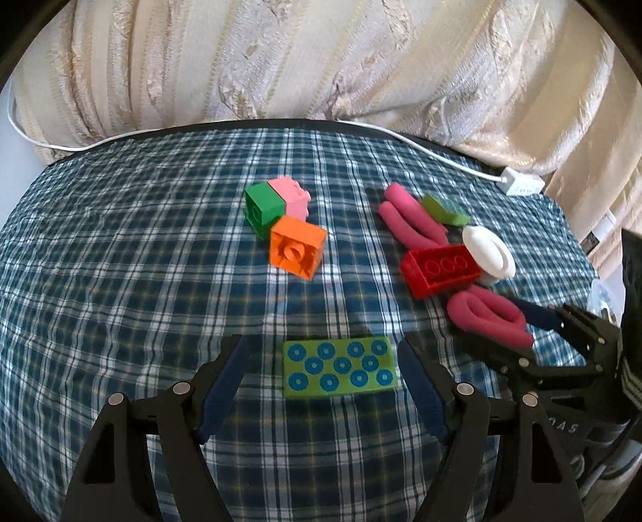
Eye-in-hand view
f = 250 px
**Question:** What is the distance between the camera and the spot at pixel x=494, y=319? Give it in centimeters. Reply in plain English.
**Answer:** Depth: 15.2 cm.

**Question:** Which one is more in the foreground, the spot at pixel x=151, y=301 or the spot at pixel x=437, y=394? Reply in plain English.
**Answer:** The spot at pixel x=437, y=394 is closer to the camera.

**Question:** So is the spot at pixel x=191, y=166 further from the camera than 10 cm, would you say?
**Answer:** yes

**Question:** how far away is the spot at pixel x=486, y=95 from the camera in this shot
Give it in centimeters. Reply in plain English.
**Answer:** That's 22.7 cm.

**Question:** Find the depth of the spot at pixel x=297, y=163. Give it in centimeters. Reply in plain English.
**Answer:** The camera is 25.7 cm from the spot at pixel x=297, y=163.

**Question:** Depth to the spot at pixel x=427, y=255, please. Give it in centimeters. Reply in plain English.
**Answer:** I'd say 17.3 cm.

